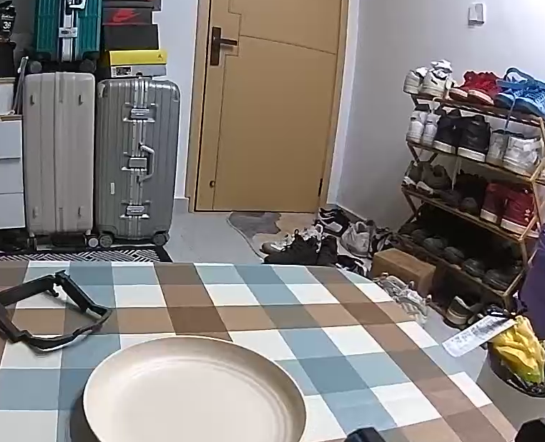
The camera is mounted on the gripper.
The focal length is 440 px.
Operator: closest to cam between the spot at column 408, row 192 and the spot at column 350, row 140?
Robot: The spot at column 408, row 192
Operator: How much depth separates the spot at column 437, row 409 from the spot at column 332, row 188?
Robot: Around 2.44 meters
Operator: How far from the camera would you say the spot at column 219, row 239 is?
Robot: Around 2.15 meters
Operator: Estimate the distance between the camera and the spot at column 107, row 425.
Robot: Around 0.32 meters
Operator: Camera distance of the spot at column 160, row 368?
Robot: Around 0.41 meters
